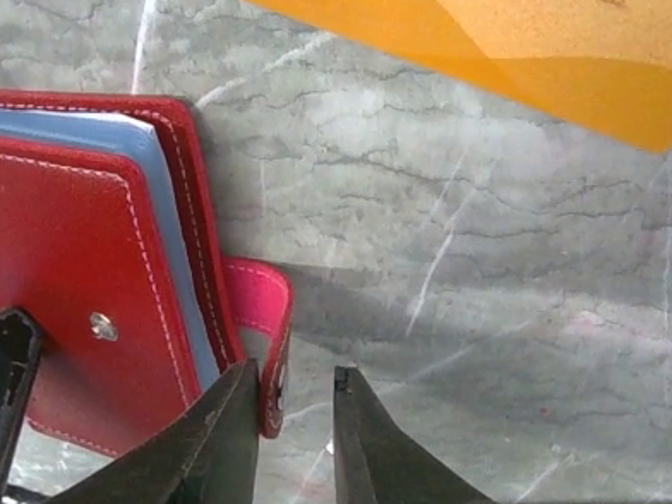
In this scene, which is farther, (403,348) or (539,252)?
(403,348)

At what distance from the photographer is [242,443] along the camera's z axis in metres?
0.111

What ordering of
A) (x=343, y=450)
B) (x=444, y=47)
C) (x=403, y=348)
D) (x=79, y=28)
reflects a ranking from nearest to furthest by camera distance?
(x=343, y=450) < (x=444, y=47) < (x=79, y=28) < (x=403, y=348)

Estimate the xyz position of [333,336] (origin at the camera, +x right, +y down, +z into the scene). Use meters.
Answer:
(-0.001, 0.021, 0.186)

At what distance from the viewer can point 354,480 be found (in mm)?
85

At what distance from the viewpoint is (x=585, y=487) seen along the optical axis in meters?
0.187

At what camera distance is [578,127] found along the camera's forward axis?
0.449 ft

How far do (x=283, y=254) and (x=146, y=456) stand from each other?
3.49 inches

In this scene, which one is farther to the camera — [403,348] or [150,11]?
[403,348]

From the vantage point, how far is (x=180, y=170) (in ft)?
0.534

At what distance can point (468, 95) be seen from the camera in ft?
0.460

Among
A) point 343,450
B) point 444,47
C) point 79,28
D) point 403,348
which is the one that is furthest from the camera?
point 403,348

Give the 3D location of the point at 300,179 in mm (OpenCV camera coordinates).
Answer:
(-8, -16, 163)

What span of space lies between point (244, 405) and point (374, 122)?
63 millimetres

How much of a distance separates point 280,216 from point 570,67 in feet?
0.233

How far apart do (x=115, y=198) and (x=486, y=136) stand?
7.5cm

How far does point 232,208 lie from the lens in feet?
0.570

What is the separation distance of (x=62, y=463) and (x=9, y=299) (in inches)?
3.78

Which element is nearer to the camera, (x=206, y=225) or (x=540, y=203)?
(x=540, y=203)

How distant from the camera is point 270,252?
0.582 feet

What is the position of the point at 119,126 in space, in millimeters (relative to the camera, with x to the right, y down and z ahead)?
(-46, -26, 157)

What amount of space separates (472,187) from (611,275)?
3.3 cm

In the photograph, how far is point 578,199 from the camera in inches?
5.69
